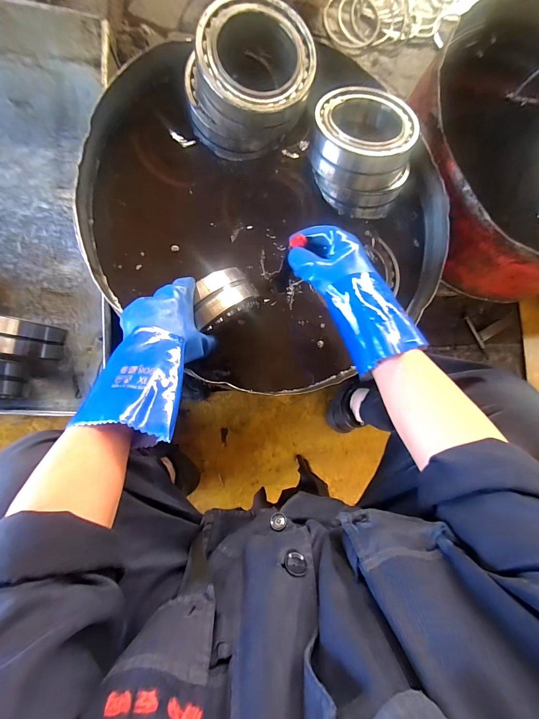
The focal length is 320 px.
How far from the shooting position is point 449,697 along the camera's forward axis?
16.1 centimetres

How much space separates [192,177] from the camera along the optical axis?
529 mm

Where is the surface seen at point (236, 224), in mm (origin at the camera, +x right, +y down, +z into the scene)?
(-55, -225, 532)

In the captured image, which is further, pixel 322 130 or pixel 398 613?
pixel 322 130

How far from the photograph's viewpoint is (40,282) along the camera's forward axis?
2.124 feet

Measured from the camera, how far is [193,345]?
40.3cm

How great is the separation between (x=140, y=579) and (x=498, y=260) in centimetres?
74.2

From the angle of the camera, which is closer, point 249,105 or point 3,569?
point 3,569

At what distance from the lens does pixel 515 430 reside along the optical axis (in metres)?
0.380

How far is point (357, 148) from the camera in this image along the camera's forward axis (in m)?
0.485

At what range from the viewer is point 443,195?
53.5 centimetres

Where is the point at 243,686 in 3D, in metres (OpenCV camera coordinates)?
(-0.015, 0.194, 0.189)

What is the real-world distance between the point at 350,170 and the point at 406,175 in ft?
0.343

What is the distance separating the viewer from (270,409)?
2.707ft

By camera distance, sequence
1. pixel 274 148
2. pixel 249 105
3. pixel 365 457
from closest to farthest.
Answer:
pixel 249 105 < pixel 274 148 < pixel 365 457

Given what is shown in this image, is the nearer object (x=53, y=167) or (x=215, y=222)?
(x=215, y=222)

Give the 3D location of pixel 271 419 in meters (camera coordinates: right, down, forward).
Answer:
(0.004, 0.155, 0.821)

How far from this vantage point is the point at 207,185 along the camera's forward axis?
0.533 m

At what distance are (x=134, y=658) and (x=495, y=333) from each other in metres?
1.044

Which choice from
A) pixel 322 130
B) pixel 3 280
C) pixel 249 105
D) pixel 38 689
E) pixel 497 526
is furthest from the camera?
pixel 3 280

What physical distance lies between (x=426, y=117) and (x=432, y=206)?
0.532 ft

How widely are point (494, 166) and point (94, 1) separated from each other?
3.213 ft

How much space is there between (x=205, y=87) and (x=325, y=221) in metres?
0.257
